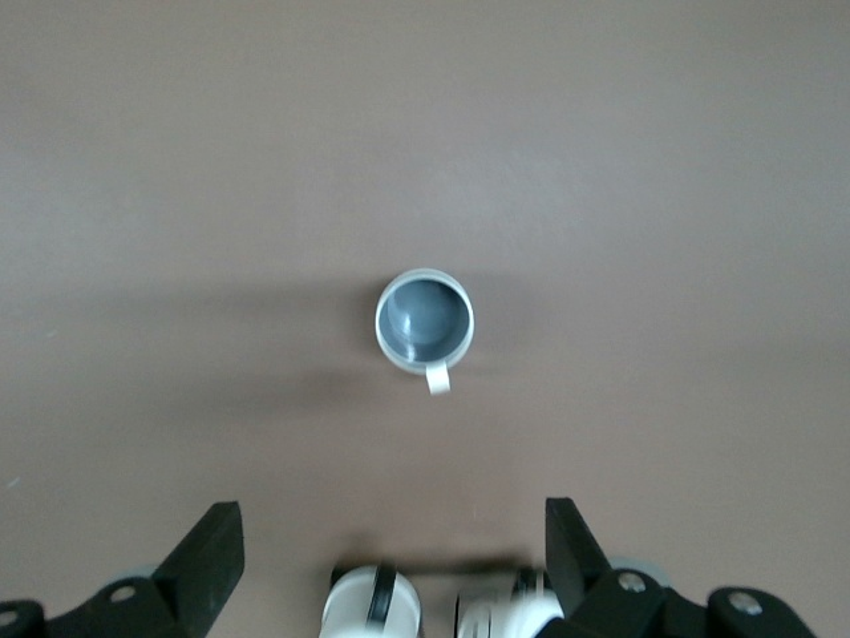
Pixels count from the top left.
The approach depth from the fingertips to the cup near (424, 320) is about 34.4 centimeters.
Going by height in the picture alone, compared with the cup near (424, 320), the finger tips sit lower.
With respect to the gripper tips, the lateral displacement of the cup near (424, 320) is 1.0 centimeters right.
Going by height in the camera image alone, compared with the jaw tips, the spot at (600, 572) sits lower.
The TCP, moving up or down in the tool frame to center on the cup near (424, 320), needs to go 2.0 centimeters up.
